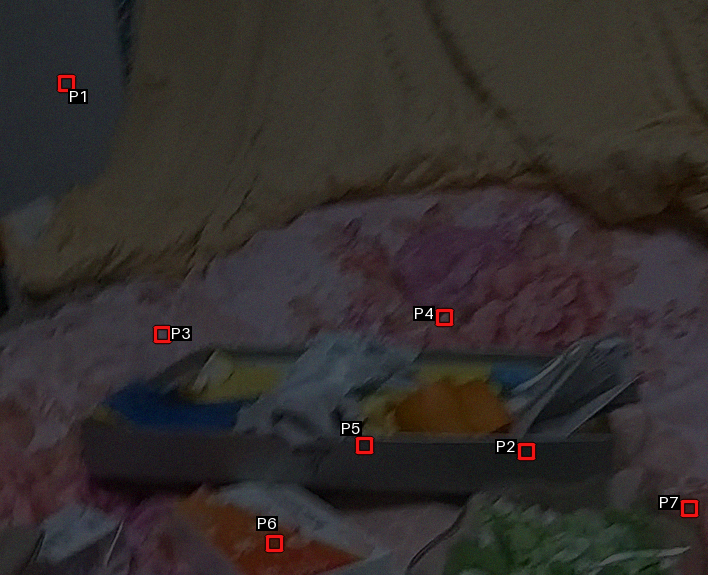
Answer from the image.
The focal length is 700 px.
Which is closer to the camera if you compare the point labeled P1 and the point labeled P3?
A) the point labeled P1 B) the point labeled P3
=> B
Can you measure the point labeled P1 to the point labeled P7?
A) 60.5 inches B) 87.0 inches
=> A
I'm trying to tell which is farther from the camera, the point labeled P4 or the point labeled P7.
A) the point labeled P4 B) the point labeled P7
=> A
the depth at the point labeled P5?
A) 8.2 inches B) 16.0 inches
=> B
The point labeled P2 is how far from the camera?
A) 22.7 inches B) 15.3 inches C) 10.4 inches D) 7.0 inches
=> B
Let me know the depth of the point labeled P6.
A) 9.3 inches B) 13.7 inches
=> B
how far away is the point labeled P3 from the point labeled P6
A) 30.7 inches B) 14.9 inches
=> B
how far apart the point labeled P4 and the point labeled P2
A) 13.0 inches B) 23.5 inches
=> A
